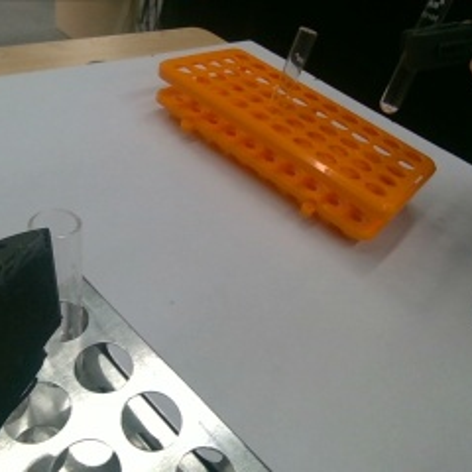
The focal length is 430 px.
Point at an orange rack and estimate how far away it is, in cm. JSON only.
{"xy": [351, 172], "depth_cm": 33.4}
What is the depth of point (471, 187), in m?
0.471
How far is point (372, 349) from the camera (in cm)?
27.1
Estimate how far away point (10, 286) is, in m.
0.072
